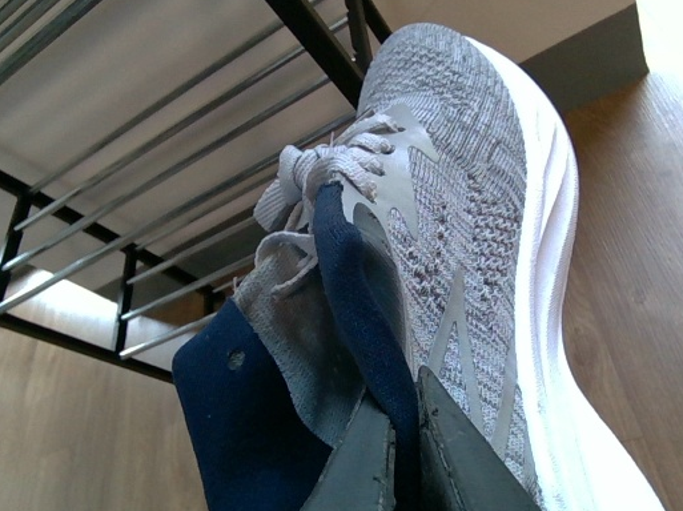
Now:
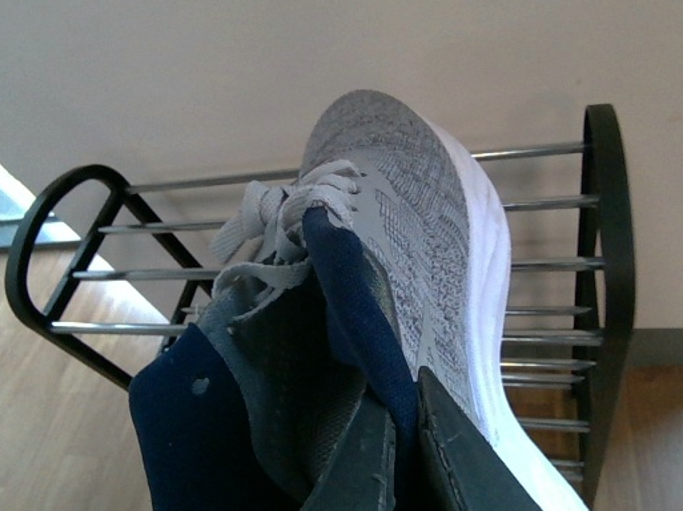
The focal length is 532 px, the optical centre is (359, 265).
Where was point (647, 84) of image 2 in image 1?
out of view
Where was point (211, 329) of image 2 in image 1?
moved
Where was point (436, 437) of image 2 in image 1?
on the gripper
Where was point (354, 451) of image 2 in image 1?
on the gripper
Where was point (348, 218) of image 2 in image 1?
moved
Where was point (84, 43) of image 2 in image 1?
out of view
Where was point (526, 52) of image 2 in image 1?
out of view
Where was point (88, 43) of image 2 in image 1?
out of view
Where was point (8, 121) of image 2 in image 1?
out of view
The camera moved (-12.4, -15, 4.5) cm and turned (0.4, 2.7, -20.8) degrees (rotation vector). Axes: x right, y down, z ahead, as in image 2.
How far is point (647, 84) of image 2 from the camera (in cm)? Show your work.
Match in image 1: out of view, so can't triangulate
Depth ≈ 42.2 cm
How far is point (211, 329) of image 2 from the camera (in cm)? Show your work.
Match in image 1: it moved, so can't triangulate
Depth ≈ 13.5 cm
